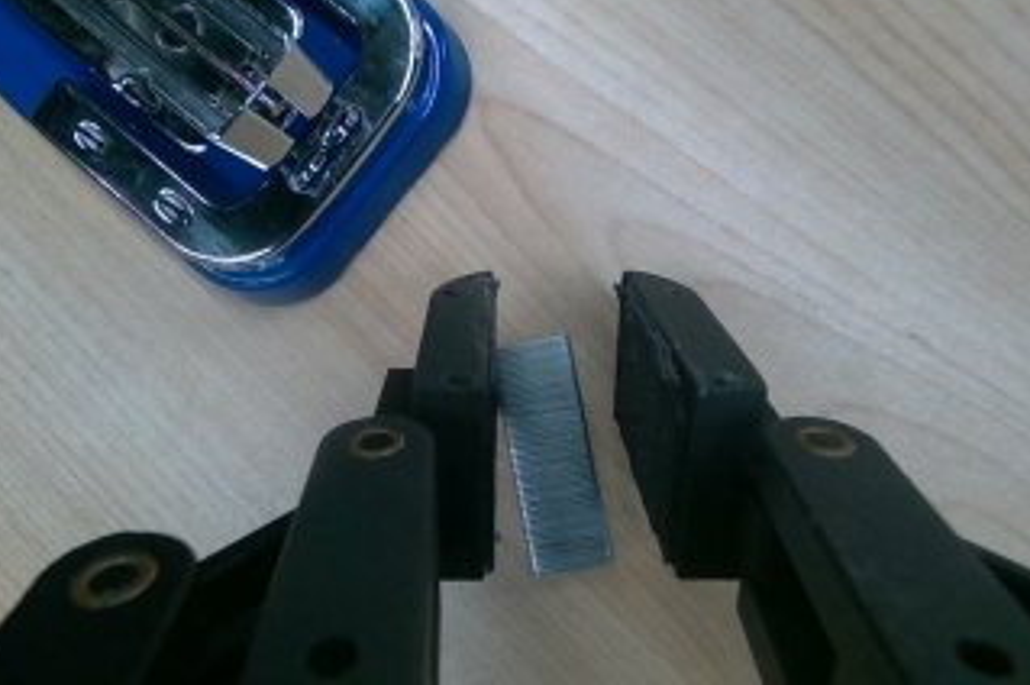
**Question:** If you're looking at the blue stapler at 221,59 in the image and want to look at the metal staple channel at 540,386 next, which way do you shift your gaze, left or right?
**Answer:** right

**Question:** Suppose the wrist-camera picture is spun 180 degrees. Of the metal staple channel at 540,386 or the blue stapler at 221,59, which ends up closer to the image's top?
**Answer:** the metal staple channel

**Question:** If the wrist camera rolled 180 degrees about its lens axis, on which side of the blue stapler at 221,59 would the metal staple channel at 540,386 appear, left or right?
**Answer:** left

